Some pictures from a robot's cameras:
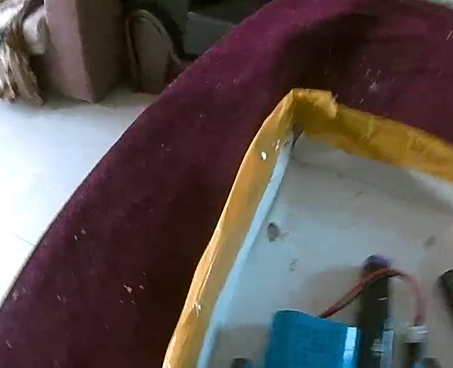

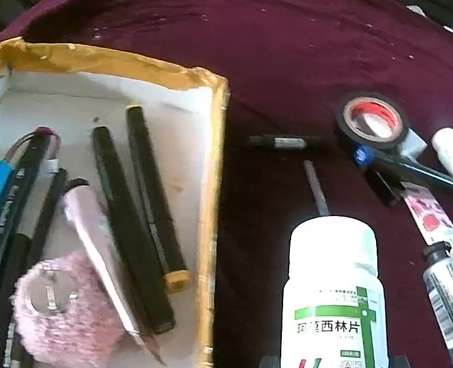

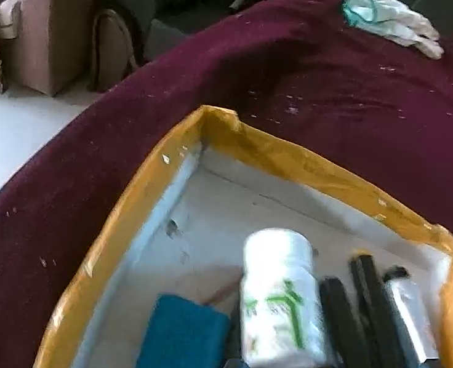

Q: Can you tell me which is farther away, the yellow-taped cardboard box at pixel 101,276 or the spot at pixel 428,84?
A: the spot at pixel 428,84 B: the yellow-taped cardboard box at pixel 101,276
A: A
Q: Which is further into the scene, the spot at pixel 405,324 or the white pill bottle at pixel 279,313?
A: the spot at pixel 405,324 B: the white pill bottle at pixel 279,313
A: A
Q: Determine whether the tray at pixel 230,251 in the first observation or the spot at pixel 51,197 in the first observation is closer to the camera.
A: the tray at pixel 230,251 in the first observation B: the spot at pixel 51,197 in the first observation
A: A
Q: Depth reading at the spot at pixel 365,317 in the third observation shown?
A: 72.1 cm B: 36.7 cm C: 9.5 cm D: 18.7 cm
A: D
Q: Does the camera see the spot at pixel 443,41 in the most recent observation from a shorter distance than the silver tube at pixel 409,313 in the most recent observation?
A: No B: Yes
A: A
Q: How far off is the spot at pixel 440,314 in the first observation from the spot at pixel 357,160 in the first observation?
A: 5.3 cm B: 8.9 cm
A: B
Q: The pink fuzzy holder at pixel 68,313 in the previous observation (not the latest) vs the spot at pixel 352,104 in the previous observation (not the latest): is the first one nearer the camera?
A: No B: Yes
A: B
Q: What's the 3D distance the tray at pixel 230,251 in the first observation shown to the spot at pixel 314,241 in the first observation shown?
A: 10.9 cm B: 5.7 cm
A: B
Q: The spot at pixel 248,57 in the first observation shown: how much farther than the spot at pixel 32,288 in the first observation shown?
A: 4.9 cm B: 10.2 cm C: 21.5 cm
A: B
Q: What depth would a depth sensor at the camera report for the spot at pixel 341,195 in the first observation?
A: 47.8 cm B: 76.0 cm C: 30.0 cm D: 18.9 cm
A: D
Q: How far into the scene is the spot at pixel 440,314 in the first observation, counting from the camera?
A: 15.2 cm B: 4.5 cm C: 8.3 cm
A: A
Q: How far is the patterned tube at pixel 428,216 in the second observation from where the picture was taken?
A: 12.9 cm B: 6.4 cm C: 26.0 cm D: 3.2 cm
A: C
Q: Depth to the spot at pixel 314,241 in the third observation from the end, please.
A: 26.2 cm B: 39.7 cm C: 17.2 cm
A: C
